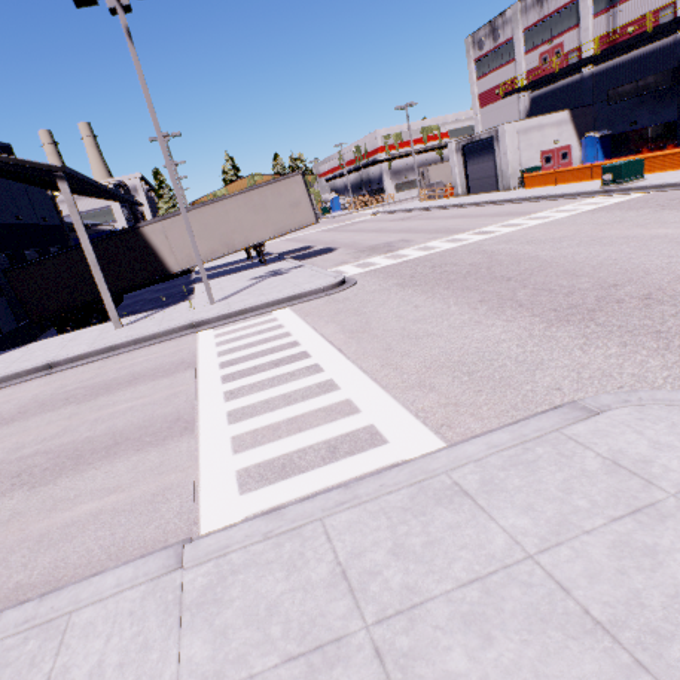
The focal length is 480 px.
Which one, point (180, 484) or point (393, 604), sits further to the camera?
point (180, 484)

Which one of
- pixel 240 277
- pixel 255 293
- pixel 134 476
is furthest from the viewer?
pixel 240 277

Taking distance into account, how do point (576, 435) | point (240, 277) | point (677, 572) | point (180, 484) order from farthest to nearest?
point (240, 277) > point (180, 484) > point (576, 435) > point (677, 572)

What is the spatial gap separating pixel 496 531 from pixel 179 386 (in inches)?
302

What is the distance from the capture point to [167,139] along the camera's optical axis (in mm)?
37735

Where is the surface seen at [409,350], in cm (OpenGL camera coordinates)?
(129, -21, -878)

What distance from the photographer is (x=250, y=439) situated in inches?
263

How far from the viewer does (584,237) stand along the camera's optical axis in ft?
50.1

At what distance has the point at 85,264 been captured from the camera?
76.9ft

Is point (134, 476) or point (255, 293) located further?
point (255, 293)

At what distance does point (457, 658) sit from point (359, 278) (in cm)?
1506

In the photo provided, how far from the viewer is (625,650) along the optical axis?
255cm

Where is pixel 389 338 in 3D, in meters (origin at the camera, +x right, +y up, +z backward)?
(1.00, 0.01, -9.75)

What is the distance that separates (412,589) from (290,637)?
34.8 inches

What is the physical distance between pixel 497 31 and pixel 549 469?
5403 centimetres

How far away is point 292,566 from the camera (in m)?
3.72

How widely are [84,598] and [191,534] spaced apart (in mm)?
1164

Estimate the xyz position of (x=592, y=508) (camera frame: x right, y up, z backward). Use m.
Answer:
(1.95, -1.30, -3.62)

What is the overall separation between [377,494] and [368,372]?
392 cm

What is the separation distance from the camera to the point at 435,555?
11.5 ft

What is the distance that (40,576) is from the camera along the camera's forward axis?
4.71 m

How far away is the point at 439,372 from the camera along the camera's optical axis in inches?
295

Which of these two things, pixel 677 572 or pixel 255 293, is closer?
pixel 677 572
